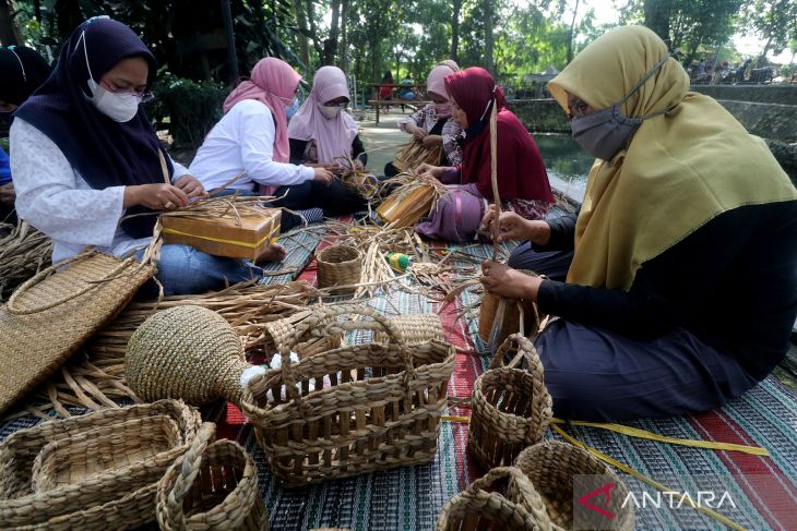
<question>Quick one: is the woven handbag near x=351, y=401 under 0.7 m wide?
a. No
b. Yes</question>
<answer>b.</answer>
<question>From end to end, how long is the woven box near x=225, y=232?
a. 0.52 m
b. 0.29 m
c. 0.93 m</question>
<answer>b.</answer>
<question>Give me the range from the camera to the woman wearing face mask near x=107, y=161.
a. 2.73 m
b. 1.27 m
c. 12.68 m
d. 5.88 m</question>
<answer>b.</answer>
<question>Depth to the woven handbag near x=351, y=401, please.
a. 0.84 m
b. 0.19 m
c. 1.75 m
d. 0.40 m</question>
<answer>a.</answer>
